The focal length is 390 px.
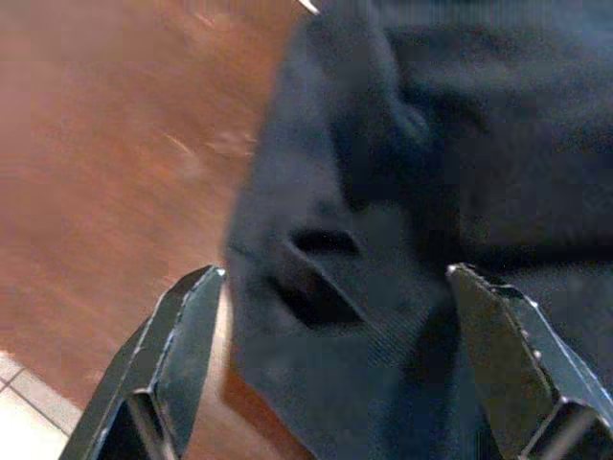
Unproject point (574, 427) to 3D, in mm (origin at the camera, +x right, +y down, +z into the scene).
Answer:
(44, 34, 65)

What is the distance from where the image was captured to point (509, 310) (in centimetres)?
8.1

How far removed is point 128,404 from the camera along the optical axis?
0.065m

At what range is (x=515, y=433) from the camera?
0.249 feet

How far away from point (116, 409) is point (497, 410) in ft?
0.246

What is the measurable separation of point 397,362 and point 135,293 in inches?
3.69

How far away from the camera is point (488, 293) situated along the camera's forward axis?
0.090 m

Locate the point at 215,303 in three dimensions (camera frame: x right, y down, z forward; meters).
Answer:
(-0.025, 0.019, 0.102)

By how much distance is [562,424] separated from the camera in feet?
0.216

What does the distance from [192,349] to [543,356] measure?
69 mm

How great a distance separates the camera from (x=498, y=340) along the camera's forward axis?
0.084 meters

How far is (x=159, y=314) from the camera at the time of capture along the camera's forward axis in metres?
0.082

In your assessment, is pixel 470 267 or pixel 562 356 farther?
pixel 470 267

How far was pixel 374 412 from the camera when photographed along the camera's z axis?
105 millimetres

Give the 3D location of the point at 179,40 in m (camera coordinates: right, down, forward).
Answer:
(-0.075, -0.108, 0.221)

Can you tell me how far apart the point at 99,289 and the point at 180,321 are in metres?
0.077

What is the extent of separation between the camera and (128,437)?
6.5 cm

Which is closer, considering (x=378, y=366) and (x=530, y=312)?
(x=530, y=312)

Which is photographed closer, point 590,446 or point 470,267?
point 590,446

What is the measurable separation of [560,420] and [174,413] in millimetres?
69

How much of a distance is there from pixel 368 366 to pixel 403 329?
0.050 feet
